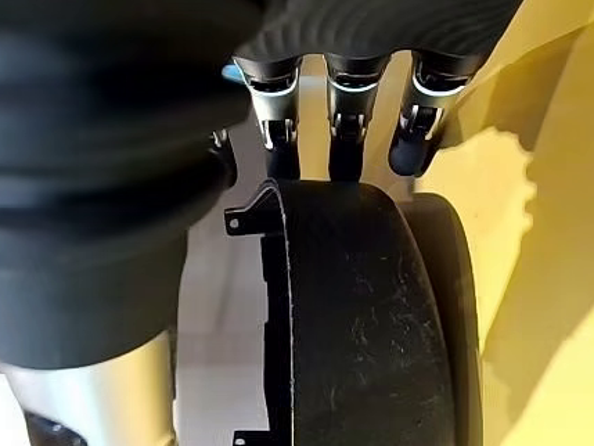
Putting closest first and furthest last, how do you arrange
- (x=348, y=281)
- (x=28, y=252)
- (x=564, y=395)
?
(x=28, y=252) < (x=564, y=395) < (x=348, y=281)

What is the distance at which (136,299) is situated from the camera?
0.07 meters

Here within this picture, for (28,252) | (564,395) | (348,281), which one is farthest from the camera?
(348,281)

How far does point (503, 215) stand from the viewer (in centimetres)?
14.5

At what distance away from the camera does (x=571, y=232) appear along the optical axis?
0.12 m

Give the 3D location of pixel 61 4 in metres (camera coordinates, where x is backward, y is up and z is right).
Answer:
(-0.044, 0.021, -0.022)

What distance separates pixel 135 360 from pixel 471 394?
130 mm

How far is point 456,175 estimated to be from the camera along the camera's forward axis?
0.18 metres

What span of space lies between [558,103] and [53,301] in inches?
5.19

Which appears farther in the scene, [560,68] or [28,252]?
[560,68]

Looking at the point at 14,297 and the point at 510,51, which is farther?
the point at 510,51

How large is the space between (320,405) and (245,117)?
0.09m

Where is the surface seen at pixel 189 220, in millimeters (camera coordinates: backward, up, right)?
(-67, 0, -16)

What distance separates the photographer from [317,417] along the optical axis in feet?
0.40

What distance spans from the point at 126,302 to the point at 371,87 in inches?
4.09

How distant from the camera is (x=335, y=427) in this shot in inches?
4.84

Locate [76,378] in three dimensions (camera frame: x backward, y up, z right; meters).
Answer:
(-0.075, -0.026, -0.037)

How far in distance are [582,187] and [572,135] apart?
0.050 ft

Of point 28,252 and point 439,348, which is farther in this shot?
point 439,348

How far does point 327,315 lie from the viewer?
0.14 metres

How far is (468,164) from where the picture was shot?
0.17 m

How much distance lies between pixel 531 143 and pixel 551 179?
0.051 feet

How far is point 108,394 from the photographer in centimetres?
7.8
